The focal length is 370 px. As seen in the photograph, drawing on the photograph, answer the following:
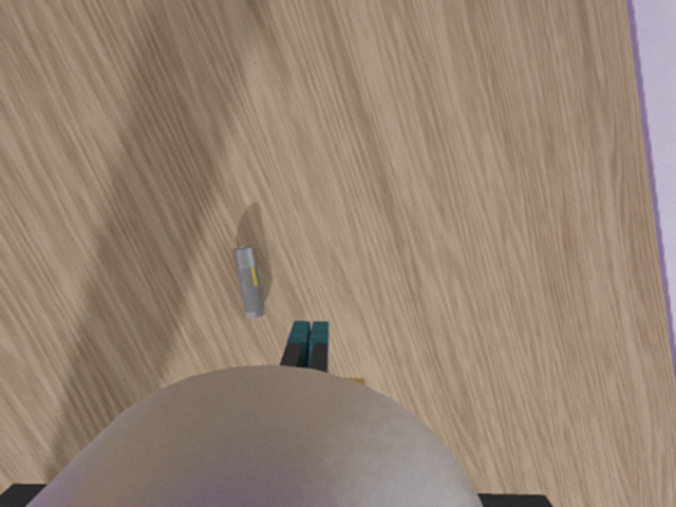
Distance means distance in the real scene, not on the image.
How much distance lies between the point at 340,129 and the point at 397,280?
131 mm

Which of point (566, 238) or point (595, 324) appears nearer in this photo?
point (566, 238)

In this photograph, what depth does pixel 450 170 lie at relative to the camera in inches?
12.46

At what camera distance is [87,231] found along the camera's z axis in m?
0.229

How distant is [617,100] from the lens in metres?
0.376

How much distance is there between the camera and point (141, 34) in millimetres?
226

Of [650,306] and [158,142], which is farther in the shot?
[650,306]

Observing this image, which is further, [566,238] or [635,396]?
[635,396]

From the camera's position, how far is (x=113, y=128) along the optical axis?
0.227 metres

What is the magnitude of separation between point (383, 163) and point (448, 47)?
0.111m

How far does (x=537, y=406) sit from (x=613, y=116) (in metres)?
0.310

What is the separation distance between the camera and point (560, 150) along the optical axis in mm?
357

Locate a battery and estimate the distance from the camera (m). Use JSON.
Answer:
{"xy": [249, 281], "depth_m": 0.254}

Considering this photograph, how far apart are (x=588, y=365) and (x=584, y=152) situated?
233 millimetres

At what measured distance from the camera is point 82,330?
0.771 feet

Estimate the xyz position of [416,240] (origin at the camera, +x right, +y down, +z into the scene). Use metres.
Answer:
(0.067, -0.011, 0.313)

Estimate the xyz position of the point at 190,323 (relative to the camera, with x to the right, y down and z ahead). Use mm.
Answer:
(-103, 49, 258)

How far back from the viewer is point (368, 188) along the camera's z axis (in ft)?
0.957
